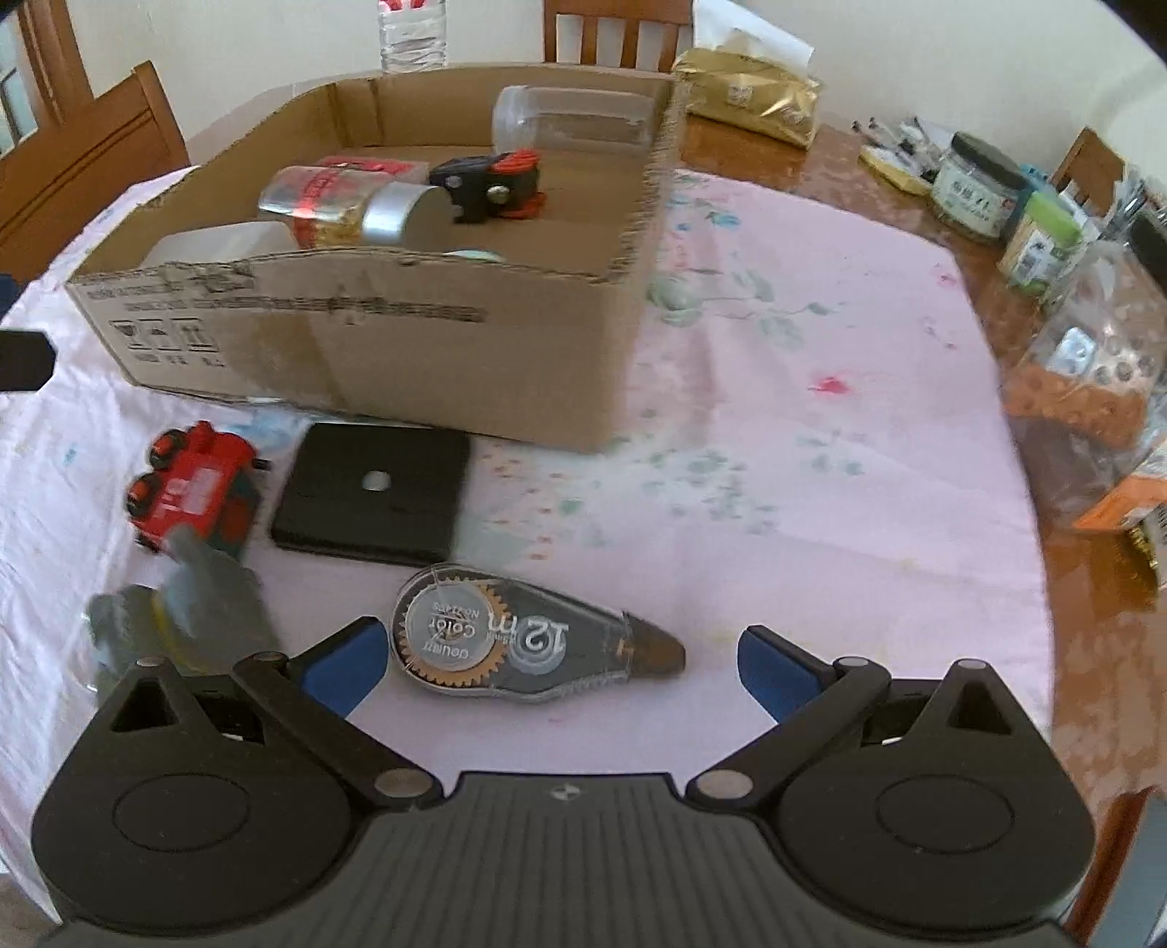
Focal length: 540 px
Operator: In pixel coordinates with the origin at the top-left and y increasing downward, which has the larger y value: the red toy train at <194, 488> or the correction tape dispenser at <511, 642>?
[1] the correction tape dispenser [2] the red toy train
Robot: 1
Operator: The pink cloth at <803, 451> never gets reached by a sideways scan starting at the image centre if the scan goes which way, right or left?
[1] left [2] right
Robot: 1
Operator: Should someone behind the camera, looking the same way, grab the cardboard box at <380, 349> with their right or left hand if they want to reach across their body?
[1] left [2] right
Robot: 2
